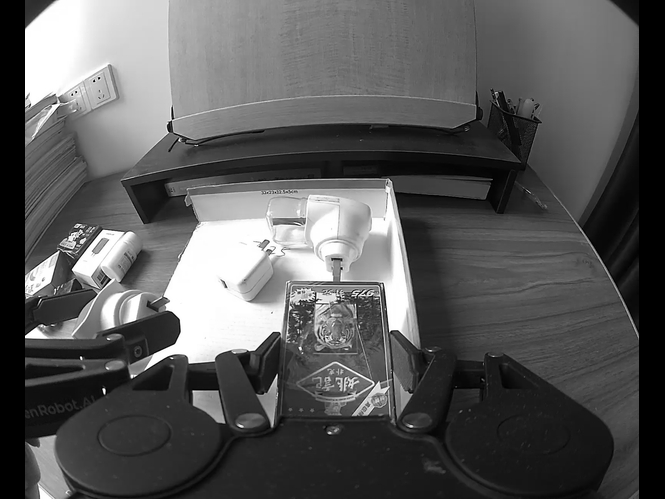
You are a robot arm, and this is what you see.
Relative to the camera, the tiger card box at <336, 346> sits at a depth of 0.131 metres.
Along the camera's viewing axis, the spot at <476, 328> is 0.215 metres out.
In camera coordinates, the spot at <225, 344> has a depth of 0.214 metres.
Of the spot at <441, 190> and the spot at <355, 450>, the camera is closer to the spot at <355, 450>.
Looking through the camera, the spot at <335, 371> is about 0.123 metres away.
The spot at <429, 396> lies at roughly 0.065 metres from the camera.
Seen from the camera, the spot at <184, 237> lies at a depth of 0.307 metres.
